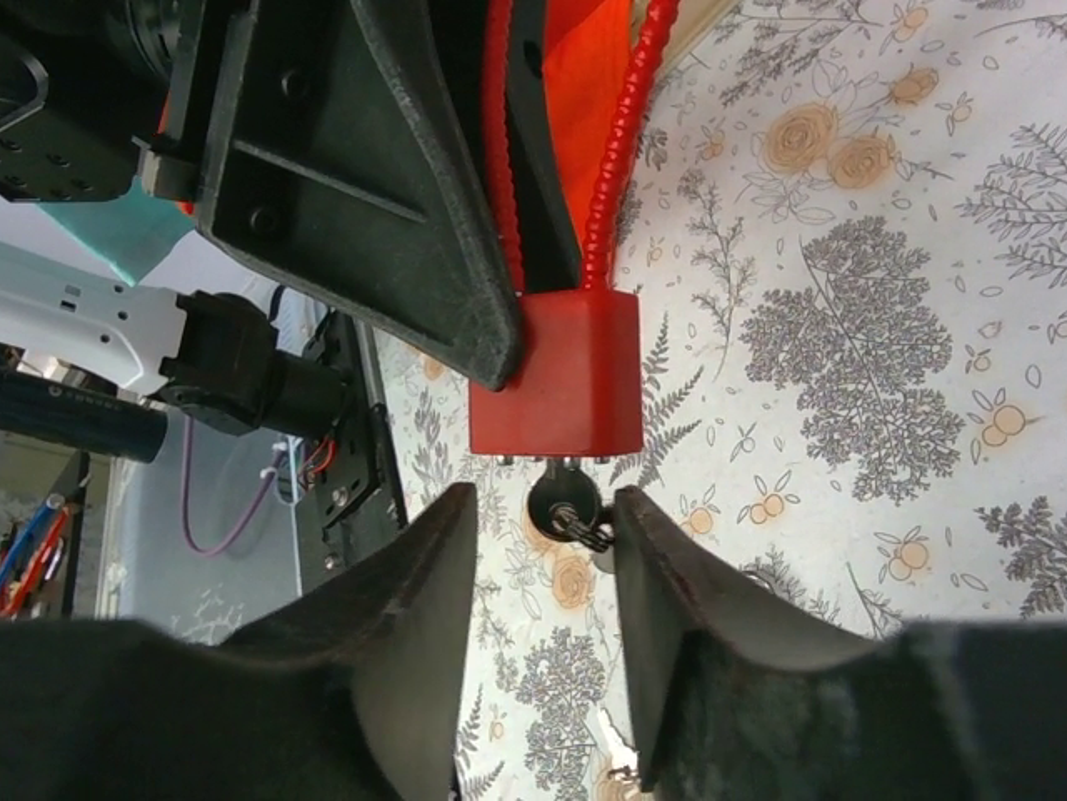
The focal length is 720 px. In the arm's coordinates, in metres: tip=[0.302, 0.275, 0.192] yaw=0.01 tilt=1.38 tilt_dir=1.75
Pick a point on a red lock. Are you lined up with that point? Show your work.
Red lock: at (564, 413)
Spot straight below the gripper: (544, 497)
Offset right in the image: about 0.019 m
Offset up in the image: about 0.009 m
Image right, in the arm's axes = (cos(yaw), sin(yaw)) = (cos(0.01), sin(0.01)) = (1.000, 0.010)
Image up, in the arm's axes = (-sin(yaw), cos(yaw)) = (-0.010, 1.000)
Move = offset right * image right + offset up * image up = 0.019 * (1.000, 0.010) + 0.009 * (-0.010, 1.000) = (0.019, 0.009) m
Goal = tip + move = (0.302, 0.275) + (0.019, 0.009) = (0.321, 0.284) m
Length of the move = sqrt(0.019^2 + 0.009^2) = 0.021 m
Lined up (within 0.02 m)? 0.021 >= 0.02, so no
